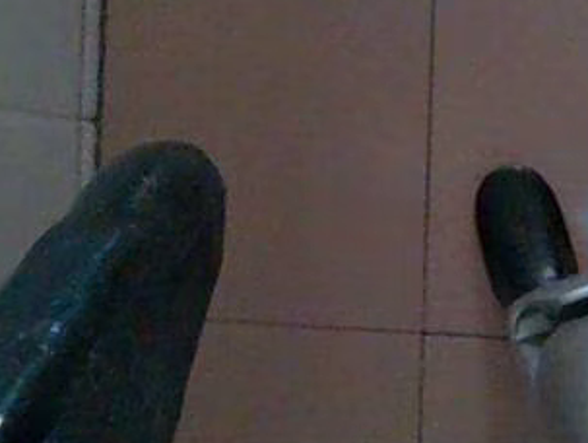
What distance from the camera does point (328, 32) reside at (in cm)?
68.0

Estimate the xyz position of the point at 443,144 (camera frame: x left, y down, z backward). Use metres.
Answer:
(-0.126, -0.065, -0.662)

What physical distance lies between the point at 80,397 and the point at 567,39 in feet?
2.072

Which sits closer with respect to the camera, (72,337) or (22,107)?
(72,337)

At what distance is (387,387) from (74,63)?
38.4 cm

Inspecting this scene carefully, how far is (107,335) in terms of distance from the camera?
0.070 metres

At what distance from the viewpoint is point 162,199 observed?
8.5cm

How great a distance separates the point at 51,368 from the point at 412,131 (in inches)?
24.45

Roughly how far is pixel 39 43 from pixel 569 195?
0.448 metres

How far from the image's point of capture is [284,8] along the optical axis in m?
0.688

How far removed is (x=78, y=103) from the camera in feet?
2.348

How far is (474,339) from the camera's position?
0.669m

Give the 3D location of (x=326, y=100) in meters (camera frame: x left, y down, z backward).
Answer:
(-0.029, -0.105, -0.685)

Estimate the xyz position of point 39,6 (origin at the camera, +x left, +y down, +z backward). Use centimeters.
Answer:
(20.1, -17.2, -65.9)

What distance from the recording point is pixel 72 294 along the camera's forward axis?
70 millimetres

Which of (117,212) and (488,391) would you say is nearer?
(117,212)

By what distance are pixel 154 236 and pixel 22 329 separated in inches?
0.64

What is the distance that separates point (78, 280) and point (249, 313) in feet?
2.122

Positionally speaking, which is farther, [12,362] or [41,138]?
[41,138]

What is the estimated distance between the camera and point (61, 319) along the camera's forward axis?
6.8 cm

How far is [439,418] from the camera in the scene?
68.2 centimetres
